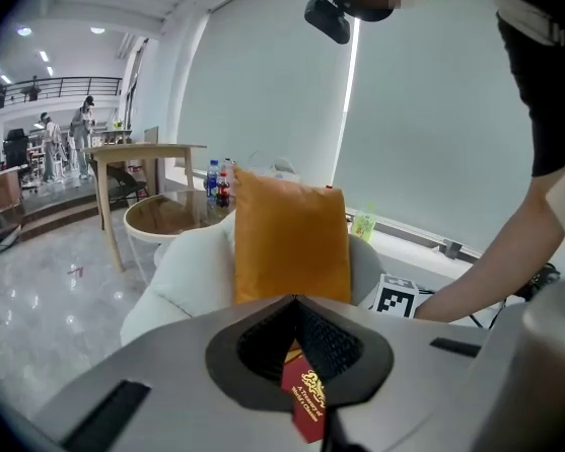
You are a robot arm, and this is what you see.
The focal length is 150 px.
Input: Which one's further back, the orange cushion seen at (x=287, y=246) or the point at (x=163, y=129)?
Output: point at (x=163, y=129)
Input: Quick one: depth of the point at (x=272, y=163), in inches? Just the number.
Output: 40.0
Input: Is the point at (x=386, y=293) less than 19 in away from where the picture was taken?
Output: yes
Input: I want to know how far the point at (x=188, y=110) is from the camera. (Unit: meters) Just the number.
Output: 1.245
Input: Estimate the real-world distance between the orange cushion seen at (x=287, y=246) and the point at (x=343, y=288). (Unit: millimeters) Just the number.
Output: 227
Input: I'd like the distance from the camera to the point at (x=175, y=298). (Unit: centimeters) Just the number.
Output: 28.5
